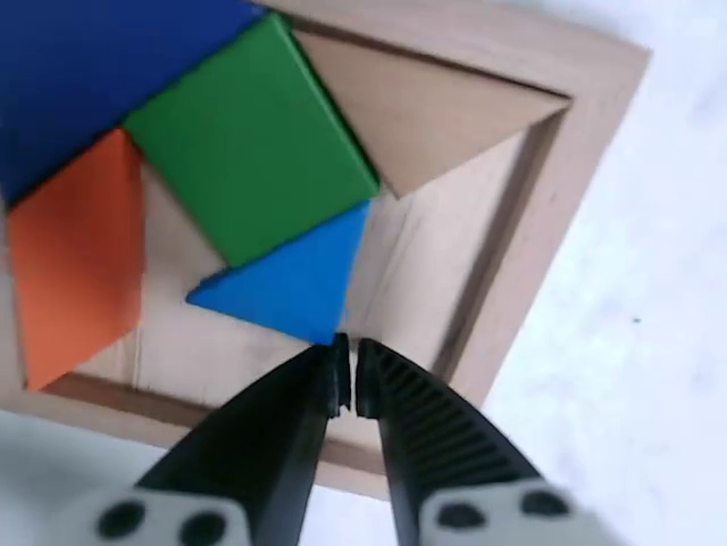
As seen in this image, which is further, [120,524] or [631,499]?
[631,499]

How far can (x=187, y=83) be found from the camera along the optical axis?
9.4 cm

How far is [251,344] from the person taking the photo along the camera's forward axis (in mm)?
130

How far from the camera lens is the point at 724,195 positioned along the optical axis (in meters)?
0.10

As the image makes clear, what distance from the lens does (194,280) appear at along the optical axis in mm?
122

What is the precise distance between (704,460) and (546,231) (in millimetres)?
89

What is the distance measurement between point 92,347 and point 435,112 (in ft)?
0.31

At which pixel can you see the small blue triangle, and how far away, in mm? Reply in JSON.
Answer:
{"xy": [290, 286], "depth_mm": 115}

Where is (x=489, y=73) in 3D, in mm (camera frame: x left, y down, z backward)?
(-23, -34, -91)

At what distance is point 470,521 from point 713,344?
86mm

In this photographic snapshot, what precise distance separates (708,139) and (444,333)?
66 millimetres

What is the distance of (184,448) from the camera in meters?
0.09

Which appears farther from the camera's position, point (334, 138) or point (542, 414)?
point (542, 414)

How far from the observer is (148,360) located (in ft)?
0.44

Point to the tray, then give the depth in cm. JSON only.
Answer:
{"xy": [534, 262], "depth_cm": 10.7}

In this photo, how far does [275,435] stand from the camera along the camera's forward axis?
0.09 m

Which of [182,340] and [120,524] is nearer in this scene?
[120,524]

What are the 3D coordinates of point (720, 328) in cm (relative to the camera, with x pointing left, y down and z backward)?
(-8.4, 1.4, -11.9)

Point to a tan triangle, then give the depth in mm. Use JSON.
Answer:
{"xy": [420, 108], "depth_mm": 94}

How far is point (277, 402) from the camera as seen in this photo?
10.1cm
